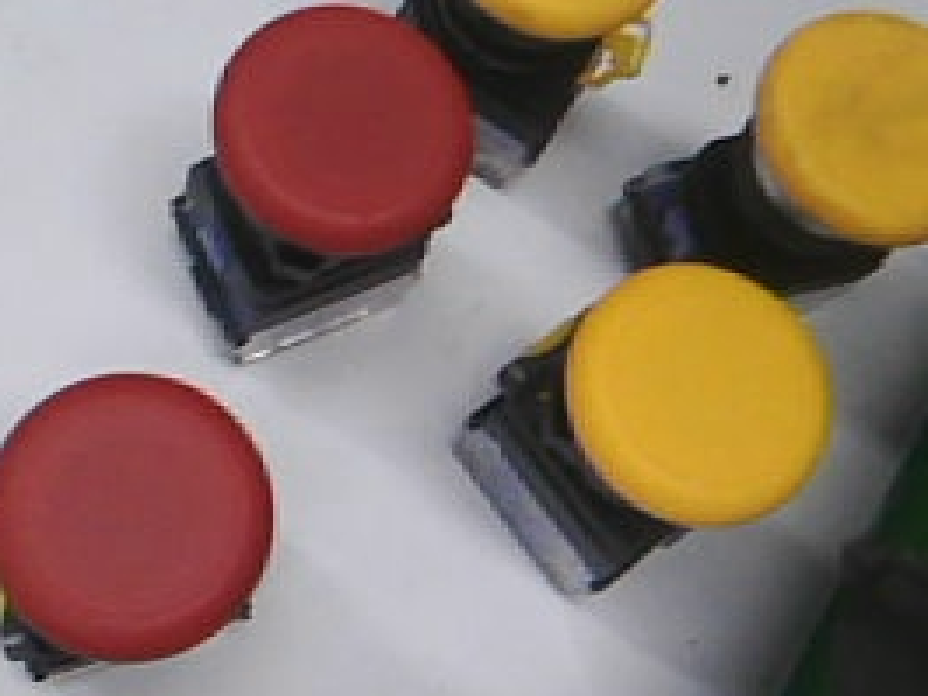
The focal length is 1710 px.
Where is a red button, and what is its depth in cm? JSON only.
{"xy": [341, 110], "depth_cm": 24.6}
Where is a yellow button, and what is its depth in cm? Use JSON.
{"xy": [698, 389], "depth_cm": 24.1}
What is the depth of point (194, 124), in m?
0.322
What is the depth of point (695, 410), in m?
0.240
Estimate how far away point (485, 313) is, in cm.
31.9
